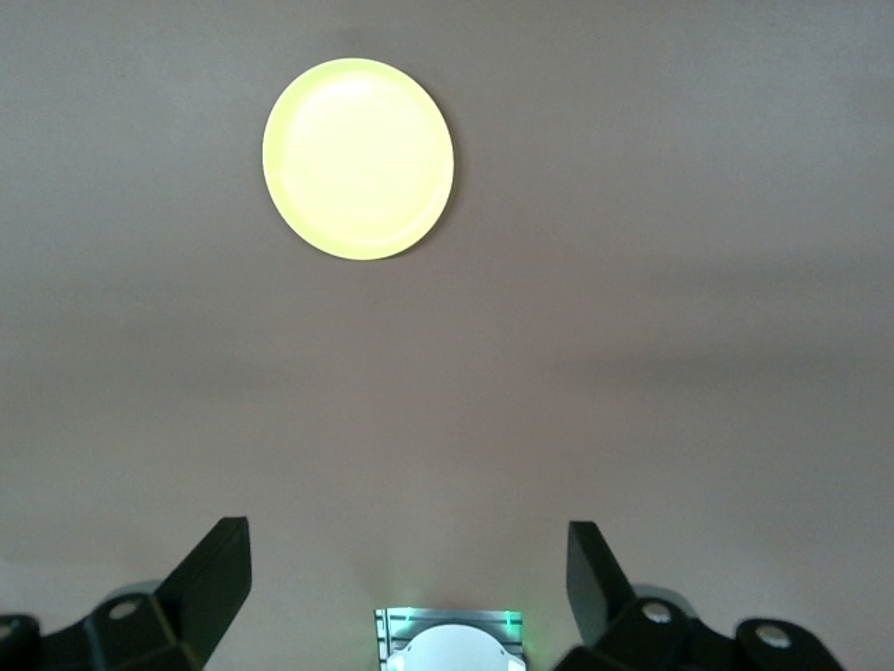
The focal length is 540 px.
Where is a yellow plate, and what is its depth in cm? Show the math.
Location: (358, 150)
Endpoints: (358, 59), (358, 259)
Size in the image = 259 - 59 = 200 px
True size ≈ 18.7 cm
Depth = focal length * true size / size in the image = 540 * 18.7 / 200 = 50.5 cm
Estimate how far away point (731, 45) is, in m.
0.49
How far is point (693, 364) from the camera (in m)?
0.58
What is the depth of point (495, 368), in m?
0.60
